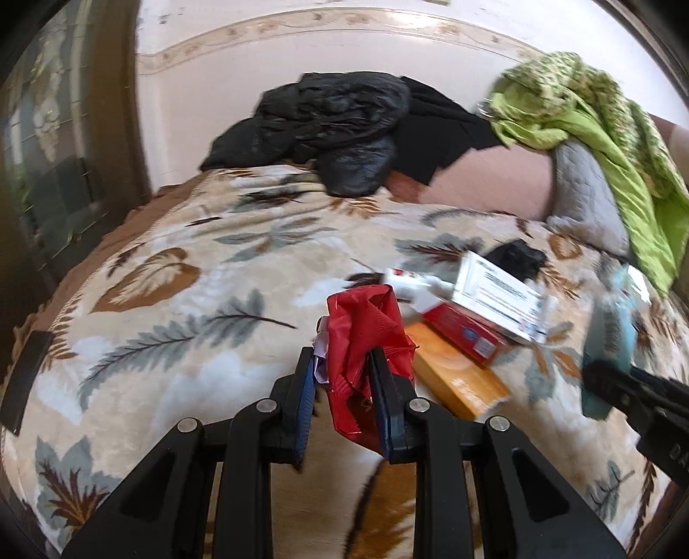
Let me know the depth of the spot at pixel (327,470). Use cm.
The depth is 13.8 cm.
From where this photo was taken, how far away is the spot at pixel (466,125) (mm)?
Around 526 mm.
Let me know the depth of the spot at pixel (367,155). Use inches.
Looks like 19.7 in.
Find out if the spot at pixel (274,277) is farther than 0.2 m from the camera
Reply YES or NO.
YES.
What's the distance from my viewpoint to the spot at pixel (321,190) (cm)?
Approximately 51.4 cm.
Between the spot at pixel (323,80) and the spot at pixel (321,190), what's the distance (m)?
Straight line: 0.334 m.
